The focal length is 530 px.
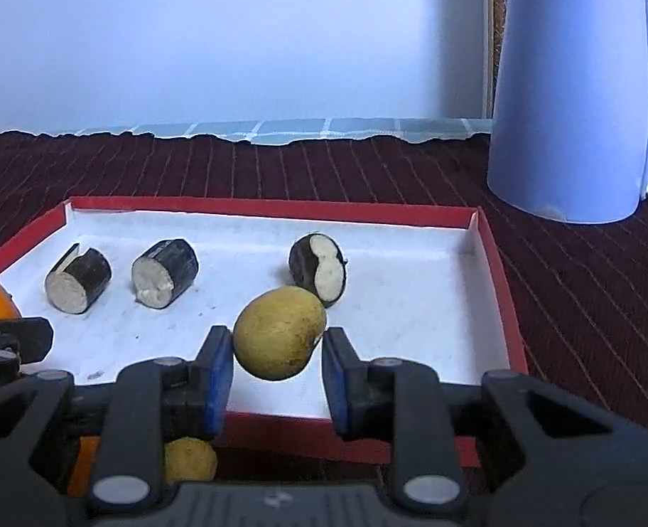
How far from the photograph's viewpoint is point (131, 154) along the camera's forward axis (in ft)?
1.877

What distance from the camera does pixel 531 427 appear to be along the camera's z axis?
7.2 cm

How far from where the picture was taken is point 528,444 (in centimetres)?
6.7

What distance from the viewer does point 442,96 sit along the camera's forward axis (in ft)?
2.772

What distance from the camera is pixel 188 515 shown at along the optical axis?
2.14 inches

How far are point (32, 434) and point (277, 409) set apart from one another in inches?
7.32

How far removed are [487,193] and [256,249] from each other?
22.0 centimetres

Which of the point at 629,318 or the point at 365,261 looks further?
the point at 365,261

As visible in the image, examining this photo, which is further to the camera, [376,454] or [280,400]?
[280,400]

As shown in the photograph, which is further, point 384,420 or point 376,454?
point 376,454

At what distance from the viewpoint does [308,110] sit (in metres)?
0.904

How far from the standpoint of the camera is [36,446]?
6.3 cm

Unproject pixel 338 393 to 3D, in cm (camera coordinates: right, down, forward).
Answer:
(0.3, 2.6, 10.4)

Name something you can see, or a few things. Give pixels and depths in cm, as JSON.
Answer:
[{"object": "yellow-green fruit", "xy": [278, 332], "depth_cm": 13.7}, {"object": "small yellow fruit", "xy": [190, 460], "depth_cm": 19.3}]

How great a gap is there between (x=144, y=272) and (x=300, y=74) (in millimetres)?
658

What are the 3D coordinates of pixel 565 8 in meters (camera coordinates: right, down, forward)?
(0.189, -0.187, 0.338)

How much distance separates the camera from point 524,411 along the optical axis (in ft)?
0.253

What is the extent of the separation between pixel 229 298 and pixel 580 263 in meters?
0.241
